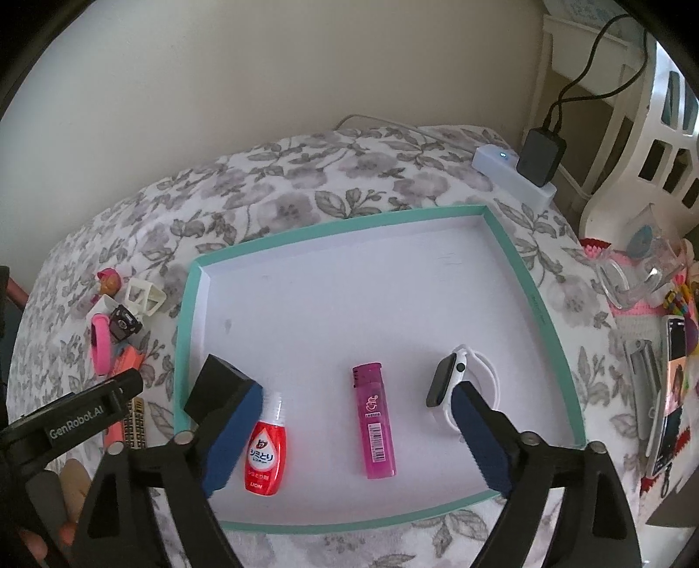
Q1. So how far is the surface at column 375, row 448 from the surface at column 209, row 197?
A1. approx 37.4 cm

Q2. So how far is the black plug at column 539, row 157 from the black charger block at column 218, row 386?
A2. approx 38.1 cm

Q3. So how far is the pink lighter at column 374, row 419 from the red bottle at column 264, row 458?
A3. approx 7.8 cm

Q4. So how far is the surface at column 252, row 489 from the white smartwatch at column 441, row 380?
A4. approx 14.6 cm

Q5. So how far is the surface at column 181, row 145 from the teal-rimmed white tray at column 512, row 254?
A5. approx 56.0 cm

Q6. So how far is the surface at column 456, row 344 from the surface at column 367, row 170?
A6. approx 23.8 cm

